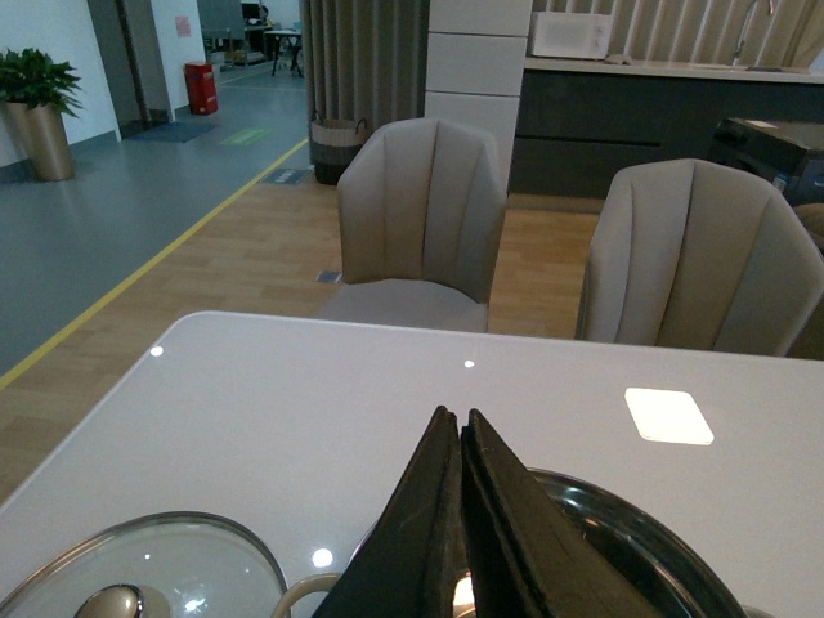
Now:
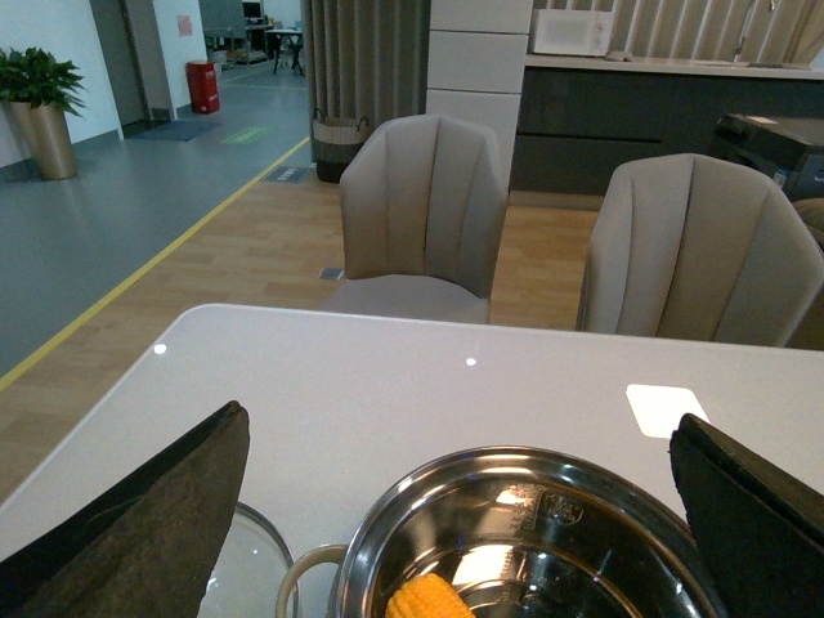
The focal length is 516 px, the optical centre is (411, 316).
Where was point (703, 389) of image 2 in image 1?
[703, 397]
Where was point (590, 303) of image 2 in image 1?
[589, 309]
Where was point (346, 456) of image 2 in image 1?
[341, 470]
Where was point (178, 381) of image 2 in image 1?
[170, 391]
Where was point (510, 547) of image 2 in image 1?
hidden
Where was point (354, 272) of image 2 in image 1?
[351, 276]
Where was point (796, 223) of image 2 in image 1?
[797, 229]
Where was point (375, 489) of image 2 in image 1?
[370, 507]
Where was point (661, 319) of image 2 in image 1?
[661, 326]
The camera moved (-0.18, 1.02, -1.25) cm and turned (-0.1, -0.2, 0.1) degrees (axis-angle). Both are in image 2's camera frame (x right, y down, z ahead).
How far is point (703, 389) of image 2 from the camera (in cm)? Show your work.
In image 1: (703, 397)
Lens distortion: small
With the camera's turn undone = (703, 397) rotated by (0.1, 0.2, -0.1) degrees = (705, 396)
Parallax in y = 396 − 389 = 7 px, too small to triangulate
Estimated depth ≈ 67.6 cm
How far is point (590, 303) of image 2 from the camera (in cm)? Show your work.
In image 1: (589, 309)
Lens distortion: small
With the camera's turn undone = (589, 309) rotated by (0.1, 0.2, -0.1) degrees = (591, 308)
Parallax in y = 308 − 303 = 5 px, too small to triangulate
Estimated depth ≈ 111.5 cm
